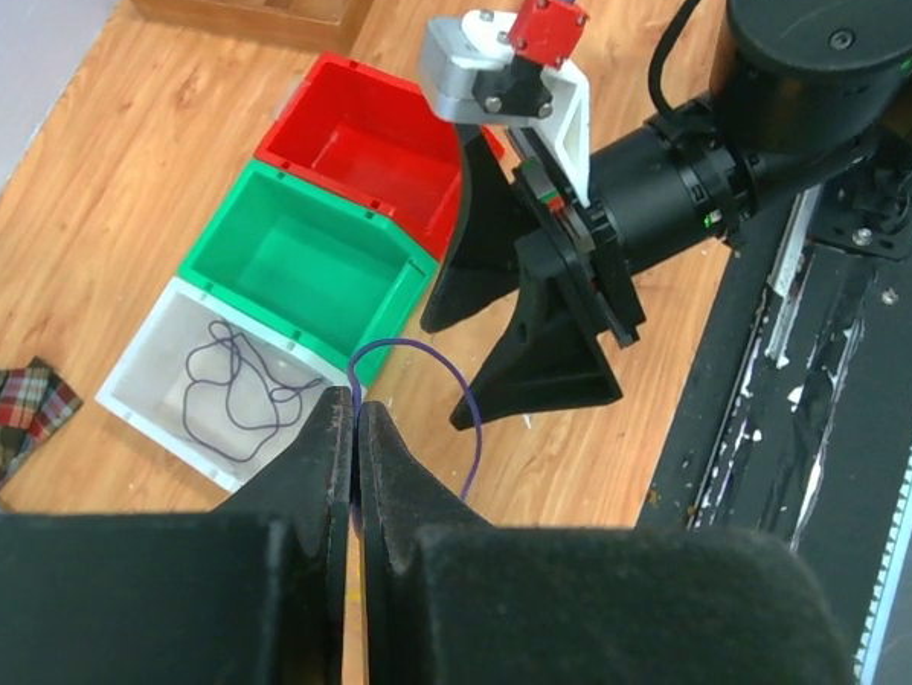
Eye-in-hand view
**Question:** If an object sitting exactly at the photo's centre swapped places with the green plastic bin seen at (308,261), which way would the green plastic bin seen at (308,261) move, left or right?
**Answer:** right

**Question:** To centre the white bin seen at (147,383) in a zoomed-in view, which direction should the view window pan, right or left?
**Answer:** left

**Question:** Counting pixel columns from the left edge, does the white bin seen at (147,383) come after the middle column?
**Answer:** no

